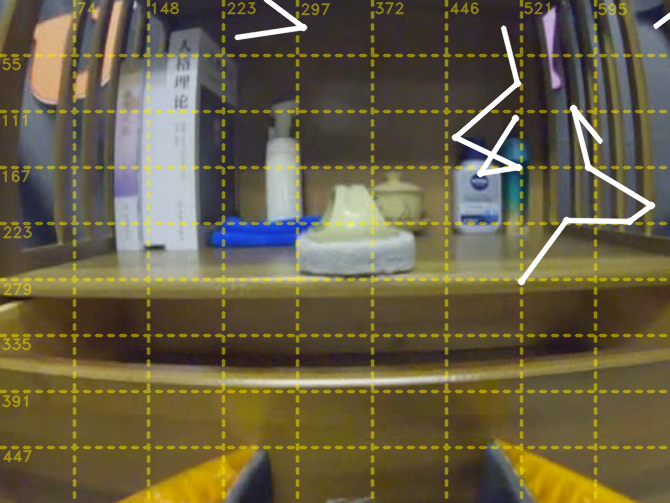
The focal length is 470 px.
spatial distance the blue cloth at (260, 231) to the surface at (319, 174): 7.0 inches.
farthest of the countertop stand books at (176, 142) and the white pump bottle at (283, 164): The white pump bottle.
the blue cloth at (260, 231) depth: 18.8 inches.
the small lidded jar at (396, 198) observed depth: 21.0 inches.
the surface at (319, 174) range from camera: 24.2 inches.
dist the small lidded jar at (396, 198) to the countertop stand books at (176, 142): 10.1 inches.
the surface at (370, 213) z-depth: 11.1 inches.
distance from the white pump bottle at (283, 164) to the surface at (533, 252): 12.8 inches.
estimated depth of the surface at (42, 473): 5.5 inches.
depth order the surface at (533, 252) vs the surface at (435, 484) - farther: The surface at (533, 252).
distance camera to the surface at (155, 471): 5.4 inches.
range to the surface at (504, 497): 4.2 inches.
